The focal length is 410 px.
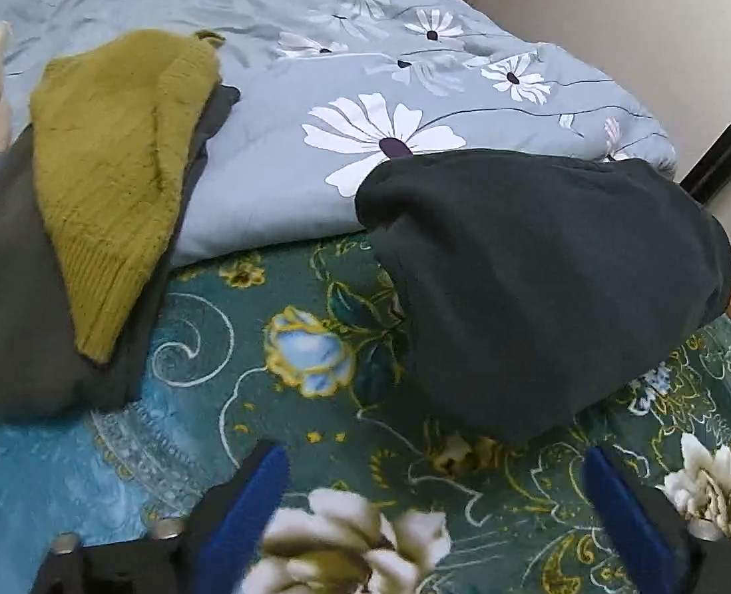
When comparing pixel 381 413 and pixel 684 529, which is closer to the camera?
pixel 684 529

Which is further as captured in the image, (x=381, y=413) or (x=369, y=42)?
(x=369, y=42)

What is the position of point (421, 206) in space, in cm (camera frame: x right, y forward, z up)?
(3.6, 26.6, 6.1)

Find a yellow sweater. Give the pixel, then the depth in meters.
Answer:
(112, 174), 0.285 meters

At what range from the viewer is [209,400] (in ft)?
0.992

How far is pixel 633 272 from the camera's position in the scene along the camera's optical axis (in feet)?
0.898

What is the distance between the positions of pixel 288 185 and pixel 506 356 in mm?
276

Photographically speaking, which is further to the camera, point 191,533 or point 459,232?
point 459,232

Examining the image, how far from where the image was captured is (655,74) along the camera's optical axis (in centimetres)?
137.4

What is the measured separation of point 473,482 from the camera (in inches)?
11.82

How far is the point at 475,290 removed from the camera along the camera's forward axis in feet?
0.759

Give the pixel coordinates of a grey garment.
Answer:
(12,294)

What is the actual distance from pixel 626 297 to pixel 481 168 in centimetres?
14.7

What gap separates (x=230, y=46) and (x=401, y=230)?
584 millimetres

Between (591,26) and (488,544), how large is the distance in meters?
2.379

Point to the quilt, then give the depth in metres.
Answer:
[291, 80], 0.513 metres

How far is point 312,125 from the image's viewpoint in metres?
0.447

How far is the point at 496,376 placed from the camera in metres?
0.209

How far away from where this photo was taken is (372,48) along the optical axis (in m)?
0.665

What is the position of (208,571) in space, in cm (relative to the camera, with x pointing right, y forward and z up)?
(-3.5, 6.6, -5.4)
